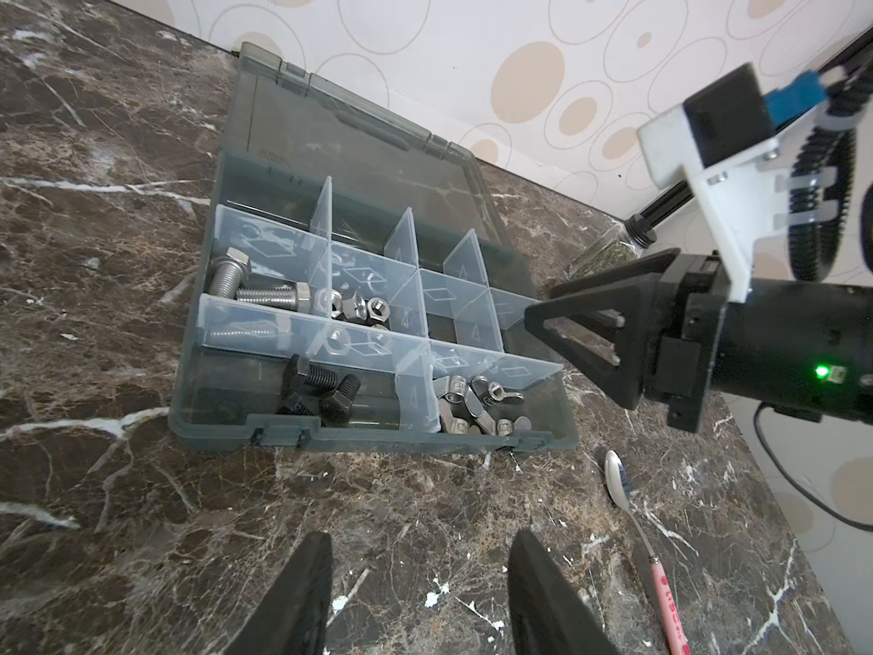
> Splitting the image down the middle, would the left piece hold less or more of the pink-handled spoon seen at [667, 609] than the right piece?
less
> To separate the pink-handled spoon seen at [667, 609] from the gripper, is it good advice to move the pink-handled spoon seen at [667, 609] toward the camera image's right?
yes
